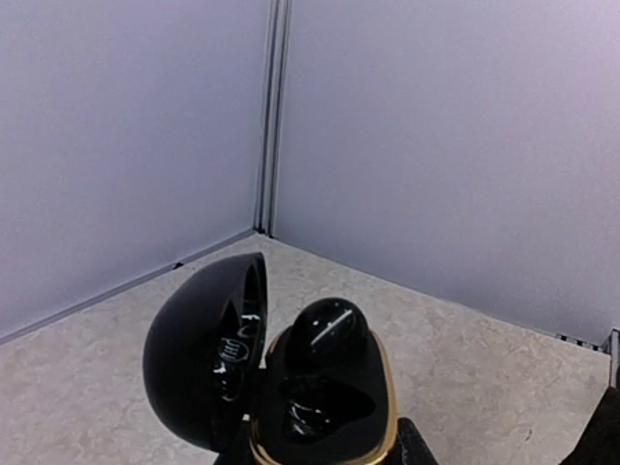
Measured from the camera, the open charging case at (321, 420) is 0.07 meters away.
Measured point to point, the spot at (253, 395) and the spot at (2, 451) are 0.48 meters apart.
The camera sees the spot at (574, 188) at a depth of 0.71 meters.
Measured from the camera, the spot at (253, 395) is 0.08 meters away.
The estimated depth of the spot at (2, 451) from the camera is 0.40 meters.
